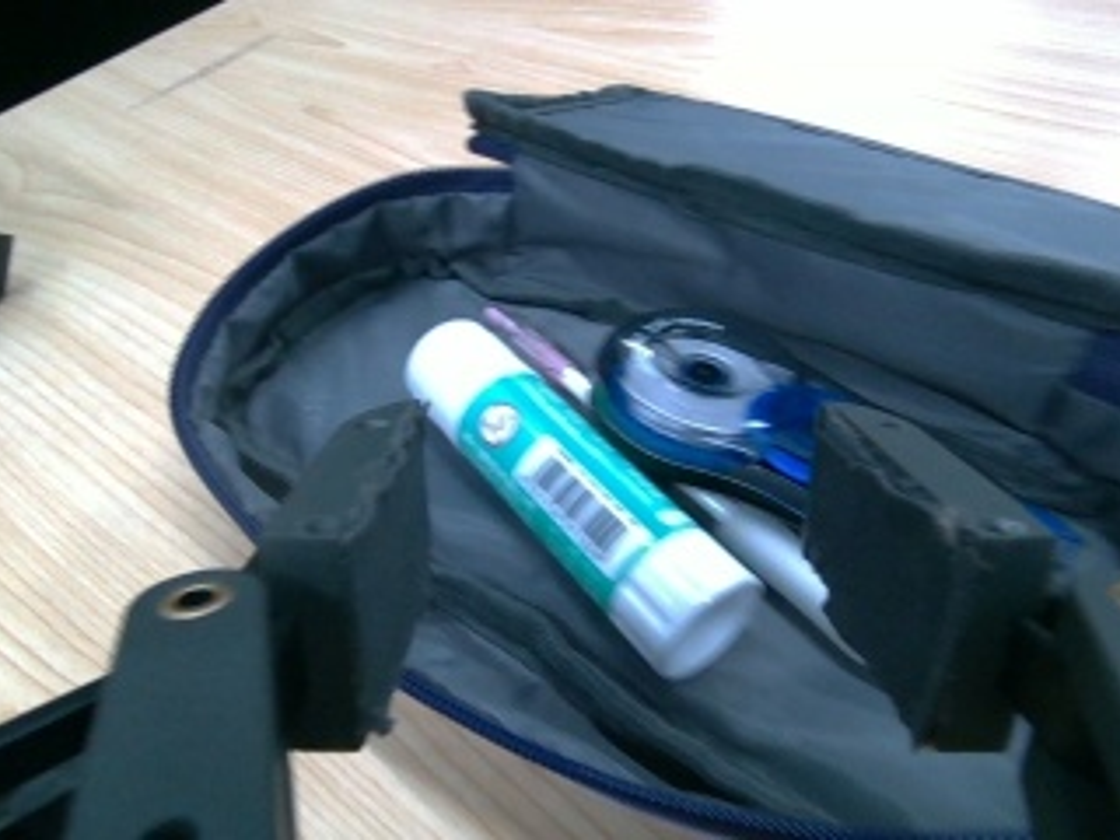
| the glue stick at (677, 593) width (real) | 0.9 inches |
